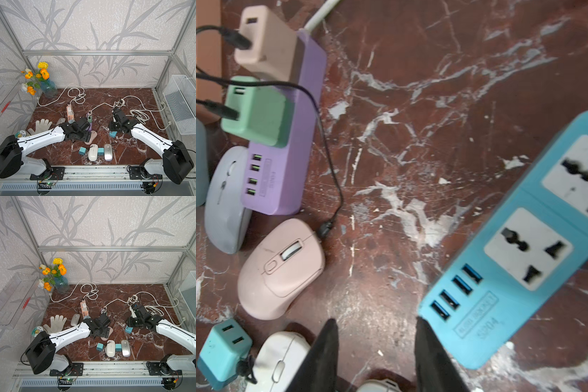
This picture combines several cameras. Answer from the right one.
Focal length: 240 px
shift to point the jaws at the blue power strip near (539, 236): right: 96 mm, then up: 4 mm
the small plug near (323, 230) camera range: 226 mm
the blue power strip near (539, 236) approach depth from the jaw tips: 53 mm
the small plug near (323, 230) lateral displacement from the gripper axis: left: 49 mm
